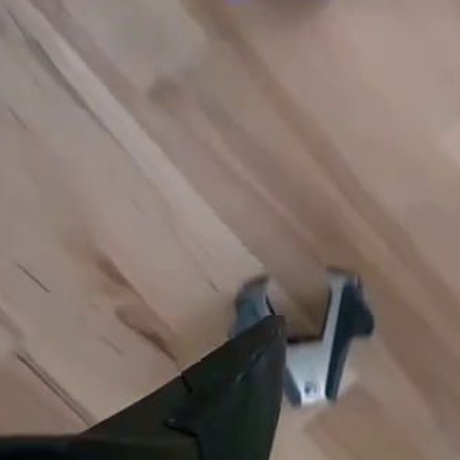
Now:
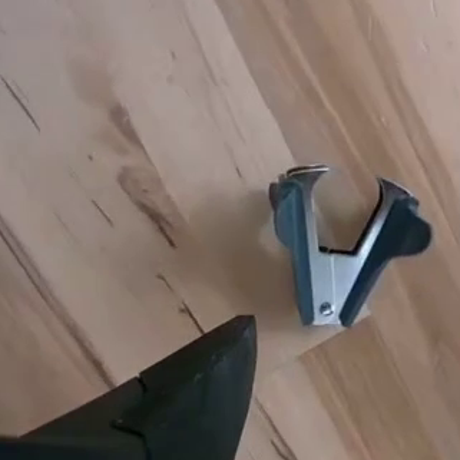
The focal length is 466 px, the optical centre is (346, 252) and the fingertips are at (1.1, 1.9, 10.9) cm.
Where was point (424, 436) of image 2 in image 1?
out of view
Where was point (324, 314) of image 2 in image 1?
[310, 392]
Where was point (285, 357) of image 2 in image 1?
[290, 430]
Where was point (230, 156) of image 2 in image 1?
[201, 273]
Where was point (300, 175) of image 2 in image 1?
[251, 289]
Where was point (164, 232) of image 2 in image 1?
[163, 349]
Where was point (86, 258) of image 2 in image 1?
[107, 382]
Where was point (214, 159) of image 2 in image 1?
[188, 279]
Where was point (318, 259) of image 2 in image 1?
[291, 349]
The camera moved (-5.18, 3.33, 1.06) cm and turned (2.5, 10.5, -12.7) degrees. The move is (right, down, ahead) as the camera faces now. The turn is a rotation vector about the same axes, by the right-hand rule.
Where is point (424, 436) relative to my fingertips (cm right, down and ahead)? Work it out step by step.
Match in image 1: out of view, so can't triangulate
Depth ≈ 18.6 cm
Right of the camera = (x − centre x) × depth ÷ focal length = (424 − 346) × 18.6 ÷ 466 = 3.1 cm
Down from the camera = (y − centre y) × depth ÷ focal length = (436 − 252) × 18.6 ÷ 466 = 7.3 cm
From the fingertips = (right, down, depth) − fingertips = (3.1, 7.3, 18.6) − (1.1, 1.9, 10.9) = (2.0, 5.4, 7.7) cm
Would closing now pinch that exact spot? no
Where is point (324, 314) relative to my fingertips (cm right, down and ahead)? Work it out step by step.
Match in image 1: (310, 392)
Lens distortion: small
Without the rotation = (310, 392) rotated by (-2.5, -10.5, 12.7) degrees = (187, 398)
Shift in x = 187 − 324 = -137 px
Pixels from centre = 187 − 346 = -159 px
Depth = (focal length × move right − pixels from centre × move ahead) ÷ shift = (466 × (-5.18) − (-159) × 1.06) ÷ (-137) = (-2413.88 − (-168.54)) ÷ (-137) = -2245.34 ÷ (-137) = 16.4 cm
Right of the camera = (x − centre x) × depth ÷ focal length = (324 − 346) × 16.4 ÷ 466 = -0.8 cm
Down from the camera = (y − centre y) × depth ÷ focal length = (314 − 252) × 16.4 ÷ 466 = 2.2 cm
From the fingertips = (right, down, depth) − fingertips = (-0.8, 2.2, 16.4) − (1.1, 1.9, 10.9) = (-1.9, 0.3, 5.5) cm
Would closing now pinch that exact spot? no
